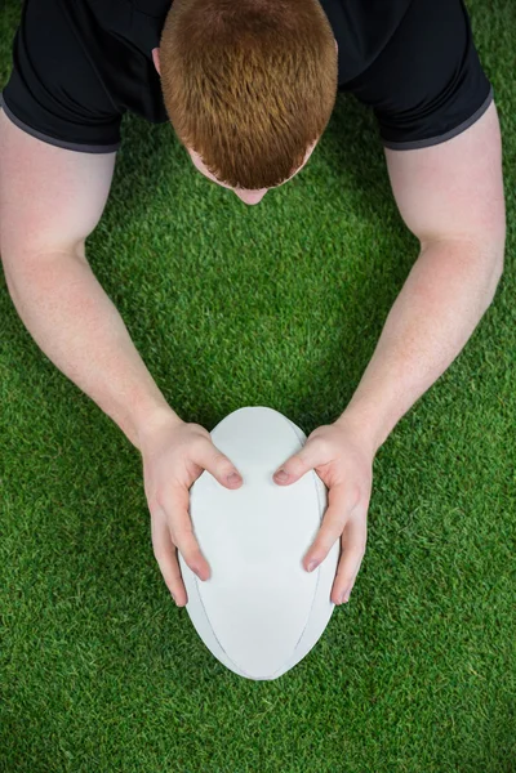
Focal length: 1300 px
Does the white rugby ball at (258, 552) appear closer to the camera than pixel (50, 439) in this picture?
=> Yes.
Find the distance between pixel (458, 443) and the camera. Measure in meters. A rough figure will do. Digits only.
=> 1.53
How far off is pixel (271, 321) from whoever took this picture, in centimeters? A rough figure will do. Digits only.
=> 155
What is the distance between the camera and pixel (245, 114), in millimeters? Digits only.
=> 1120
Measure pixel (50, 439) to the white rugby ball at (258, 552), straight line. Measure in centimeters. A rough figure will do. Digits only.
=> 36
